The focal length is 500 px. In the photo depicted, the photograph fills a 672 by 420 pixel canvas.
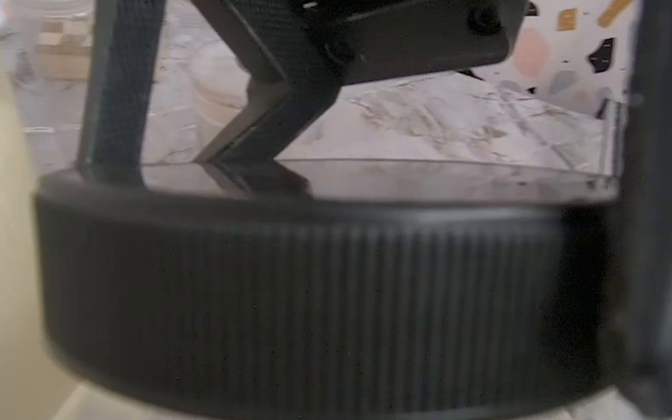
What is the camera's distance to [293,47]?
0.422 feet

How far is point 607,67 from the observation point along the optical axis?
63.8 centimetres

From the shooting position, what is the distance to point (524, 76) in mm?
683

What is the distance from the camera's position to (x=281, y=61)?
4.97 inches

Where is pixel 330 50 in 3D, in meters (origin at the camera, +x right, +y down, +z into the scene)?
(-0.001, -0.039, 0.137)

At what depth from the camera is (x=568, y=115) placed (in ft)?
2.064

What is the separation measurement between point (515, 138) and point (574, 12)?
17.6 cm

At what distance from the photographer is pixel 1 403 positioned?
0.596 ft

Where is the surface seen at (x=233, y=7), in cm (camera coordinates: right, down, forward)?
(-2.2, -4.1, 11.5)

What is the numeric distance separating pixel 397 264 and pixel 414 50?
0.090m

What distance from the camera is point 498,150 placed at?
1.826 ft

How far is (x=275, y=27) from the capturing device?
12.4cm

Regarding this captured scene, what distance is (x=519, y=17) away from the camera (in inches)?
4.63

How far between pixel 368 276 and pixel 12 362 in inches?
7.13

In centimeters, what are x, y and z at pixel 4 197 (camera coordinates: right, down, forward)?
(-10.0, -0.3, 15.9)

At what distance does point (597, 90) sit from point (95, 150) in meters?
0.693
